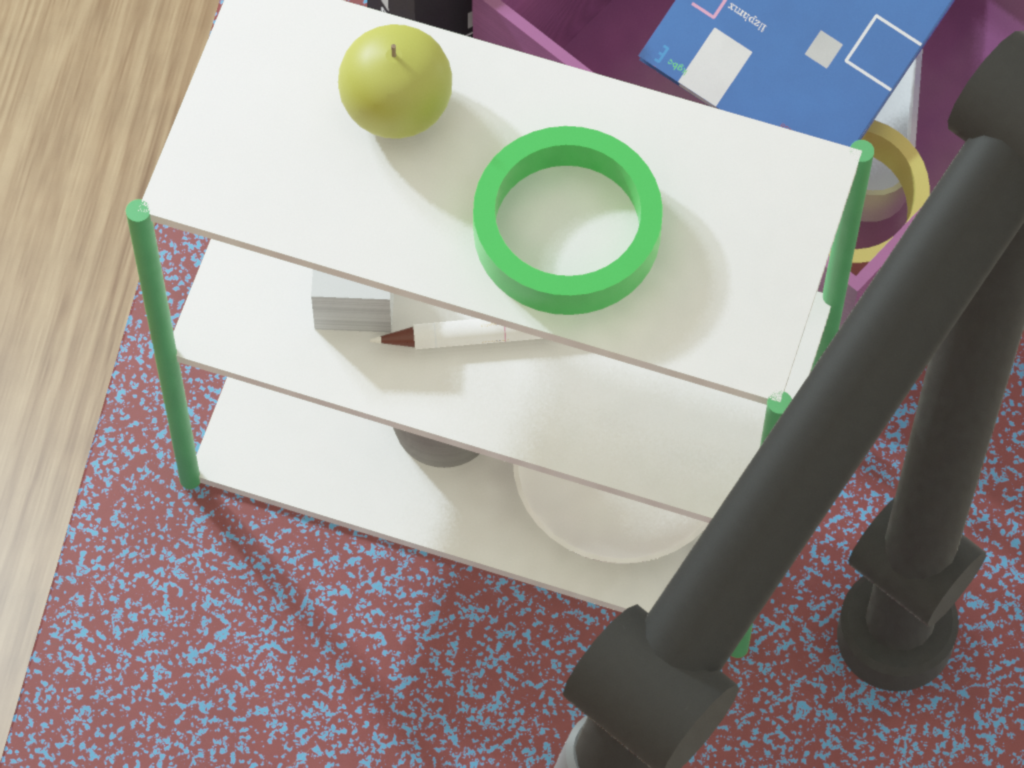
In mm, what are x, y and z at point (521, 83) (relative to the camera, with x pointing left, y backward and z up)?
(-5, -1995, 161)

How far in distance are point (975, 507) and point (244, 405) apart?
0.455 metres

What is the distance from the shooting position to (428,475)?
229.2 centimetres

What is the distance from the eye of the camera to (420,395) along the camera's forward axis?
2.117 metres

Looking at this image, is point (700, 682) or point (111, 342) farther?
point (111, 342)

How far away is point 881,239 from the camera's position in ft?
7.759

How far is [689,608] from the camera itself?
165.0 cm

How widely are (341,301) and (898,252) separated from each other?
527mm

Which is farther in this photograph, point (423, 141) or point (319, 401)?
point (319, 401)

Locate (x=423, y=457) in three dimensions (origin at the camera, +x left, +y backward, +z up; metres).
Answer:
(0.054, -2.280, -0.045)

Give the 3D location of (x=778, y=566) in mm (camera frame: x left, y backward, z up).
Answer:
(-118, -1652, -81)

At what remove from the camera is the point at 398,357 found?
2.126 m

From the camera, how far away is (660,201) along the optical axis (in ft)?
6.362

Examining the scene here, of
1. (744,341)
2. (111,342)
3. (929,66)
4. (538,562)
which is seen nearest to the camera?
(744,341)

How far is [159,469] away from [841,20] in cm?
50.2

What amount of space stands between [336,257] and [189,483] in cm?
37.5

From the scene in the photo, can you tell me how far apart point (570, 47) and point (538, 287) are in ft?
1.739

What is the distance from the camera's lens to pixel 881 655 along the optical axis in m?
2.217

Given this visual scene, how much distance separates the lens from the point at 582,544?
225.6 centimetres

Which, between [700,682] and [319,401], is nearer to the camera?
[700,682]

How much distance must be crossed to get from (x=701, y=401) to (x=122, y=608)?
0.395 meters

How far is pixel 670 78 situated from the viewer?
230.1cm

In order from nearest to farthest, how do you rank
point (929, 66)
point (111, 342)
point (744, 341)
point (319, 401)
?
point (744, 341) → point (319, 401) → point (929, 66) → point (111, 342)
